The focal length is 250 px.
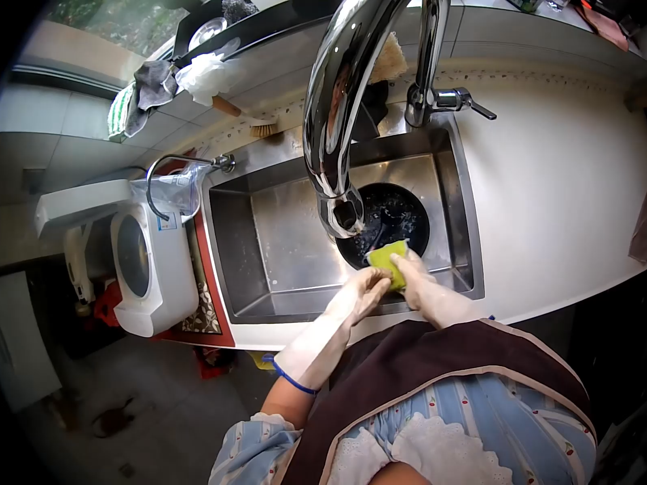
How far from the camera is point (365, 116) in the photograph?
461 mm

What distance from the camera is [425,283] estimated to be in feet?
1.335

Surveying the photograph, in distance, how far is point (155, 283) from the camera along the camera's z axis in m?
0.495

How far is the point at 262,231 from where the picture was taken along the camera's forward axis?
0.815 metres

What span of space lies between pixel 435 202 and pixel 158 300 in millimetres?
765

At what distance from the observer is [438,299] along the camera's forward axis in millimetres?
389

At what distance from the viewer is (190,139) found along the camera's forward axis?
1.859 feet

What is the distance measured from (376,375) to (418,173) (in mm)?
579

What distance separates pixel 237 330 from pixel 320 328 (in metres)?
0.355

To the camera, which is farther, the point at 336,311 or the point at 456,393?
the point at 336,311

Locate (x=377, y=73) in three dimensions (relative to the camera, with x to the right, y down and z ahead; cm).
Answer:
(8.3, -28.6, 34.5)

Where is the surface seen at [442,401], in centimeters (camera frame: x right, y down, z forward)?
(12.1, 17.2, 20.4)

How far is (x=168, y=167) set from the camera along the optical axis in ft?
2.078

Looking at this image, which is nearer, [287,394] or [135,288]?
[287,394]

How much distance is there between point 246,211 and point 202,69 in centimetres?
57.5

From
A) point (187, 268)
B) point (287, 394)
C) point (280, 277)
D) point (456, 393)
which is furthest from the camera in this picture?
point (280, 277)

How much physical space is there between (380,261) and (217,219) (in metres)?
0.436

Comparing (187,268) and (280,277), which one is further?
(280,277)

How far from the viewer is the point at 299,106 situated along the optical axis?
1.681 ft

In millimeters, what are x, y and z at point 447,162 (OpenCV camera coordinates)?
(338, -225, 605)

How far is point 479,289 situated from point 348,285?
286 millimetres

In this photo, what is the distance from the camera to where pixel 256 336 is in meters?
0.663

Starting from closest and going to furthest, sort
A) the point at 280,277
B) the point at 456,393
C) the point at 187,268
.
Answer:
the point at 456,393
the point at 187,268
the point at 280,277
